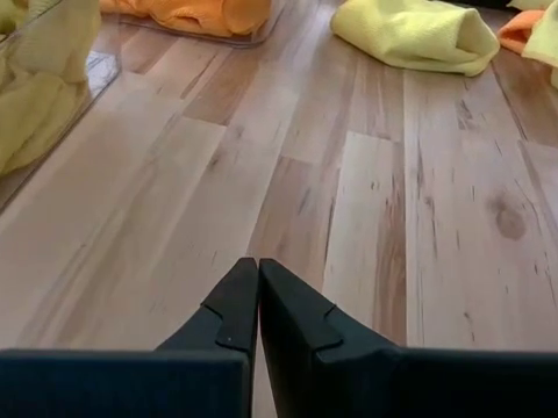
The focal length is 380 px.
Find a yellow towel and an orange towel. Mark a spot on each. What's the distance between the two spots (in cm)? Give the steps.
Yellow towel: at (426, 35), depth: about 34.0 cm
Orange towel: at (514, 35), depth: about 40.4 cm
Difference across the image: about 13.4 cm
Depth difference = 40.4 - 34.0 = 6.4 cm
Straight-line distance = sqrt(difference across the image^2 + depth difference^2) = sqrt(13.4^2 + 6.4^2) = 14.8 cm
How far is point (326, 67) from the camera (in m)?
0.356
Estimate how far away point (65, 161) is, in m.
0.248
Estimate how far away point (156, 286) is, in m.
0.192
